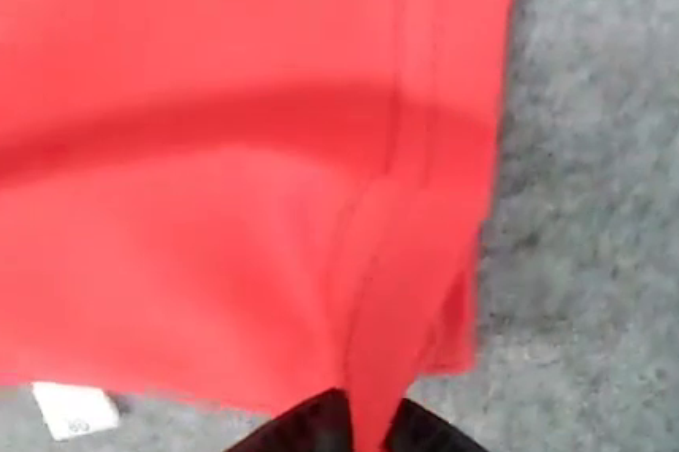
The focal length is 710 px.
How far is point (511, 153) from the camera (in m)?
0.124
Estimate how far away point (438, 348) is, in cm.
13.4
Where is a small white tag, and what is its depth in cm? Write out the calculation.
Position in the image: (73, 413)
Edges: (41, 413), (108, 397)
Size in the image = √((108 - 41)² + (413 - 397)²) = 69 px
Real size ≈ 1.5 cm
Depth = focal length · real size / size in the image = 710 · 1.5 / 69 = 15.4 cm
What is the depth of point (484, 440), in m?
0.151
